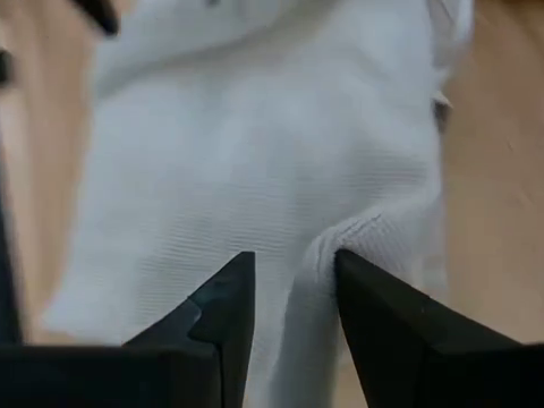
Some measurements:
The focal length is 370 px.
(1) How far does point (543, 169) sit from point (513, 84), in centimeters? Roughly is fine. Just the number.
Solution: 5
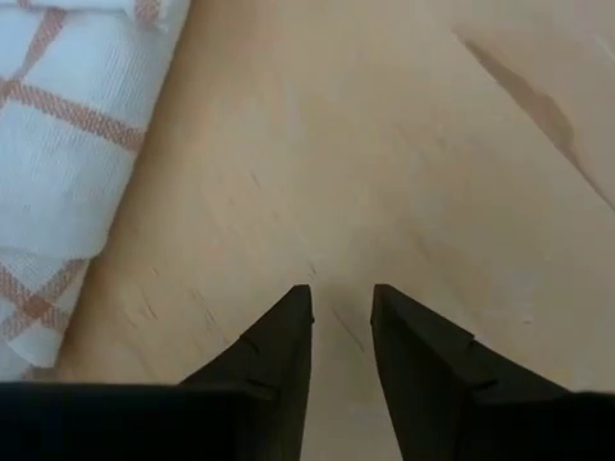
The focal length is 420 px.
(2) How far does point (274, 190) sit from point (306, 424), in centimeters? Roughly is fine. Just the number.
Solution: 7
